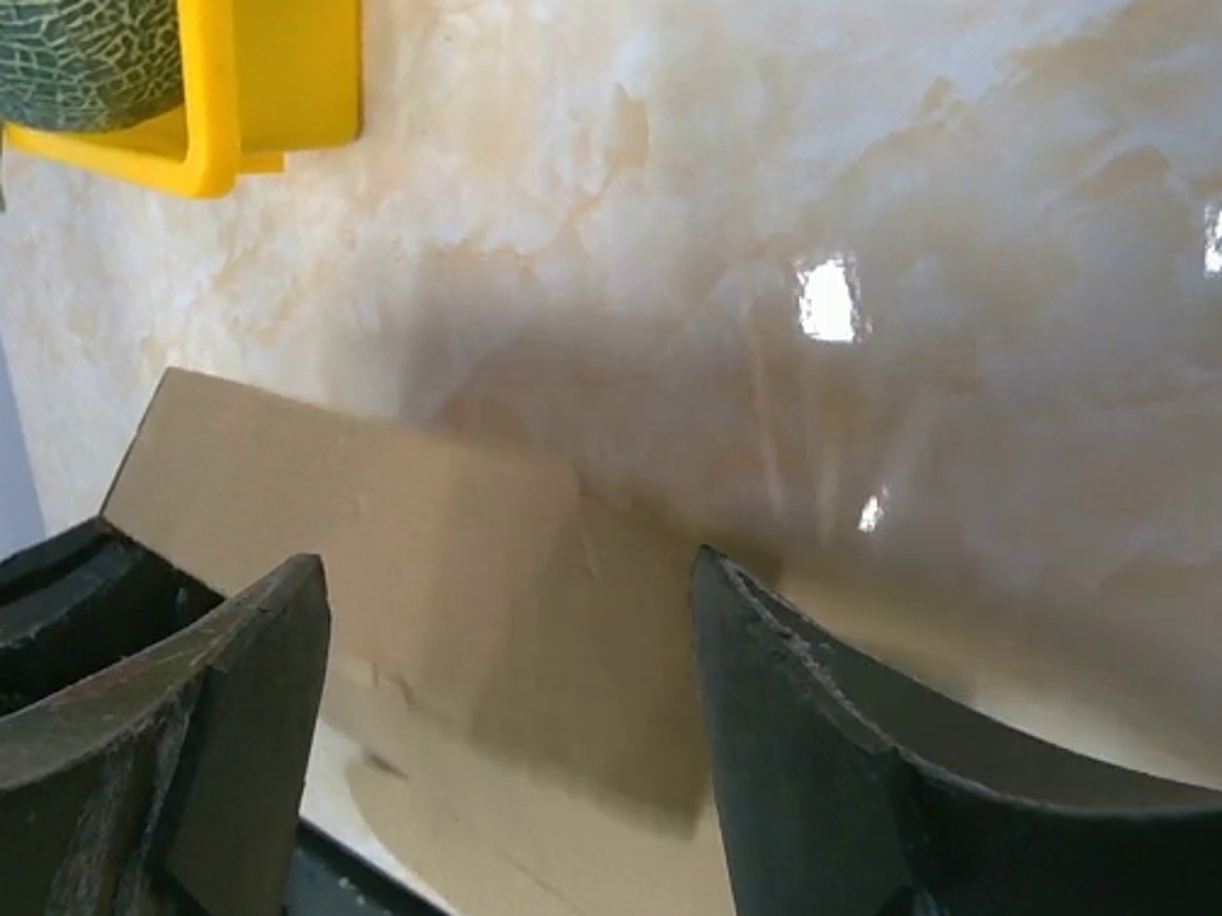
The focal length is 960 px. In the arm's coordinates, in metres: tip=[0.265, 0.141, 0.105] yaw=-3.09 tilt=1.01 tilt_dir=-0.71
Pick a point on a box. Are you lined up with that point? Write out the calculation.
Box: at (511, 662)
Going straight down, the gripper lands at: (836, 465)
Gap right in the image ≈ -0.017 m
Gap up in the image ≈ -0.028 m
Image right, in the arm's axes = (cos(yaw), sin(yaw)) = (cos(-3.09), sin(-3.09)) = (-0.999, -0.052)
Image up, in the arm's axes = (-sin(yaw), cos(yaw)) = (0.052, -0.999)
Move = gap right × image right + gap up × image up = -0.017 × (-0.999, -0.052) + (-0.028) × (0.052, -0.999) = (0.016, 0.029) m
Target = tip + move = (0.265, 0.141) + (0.016, 0.029) = (0.281, 0.170) m
Length of the move = √(0.016² + 0.029²) = 0.033 m
Lined up (within 0.02 m)? 0.033 ≥ 0.02, so no
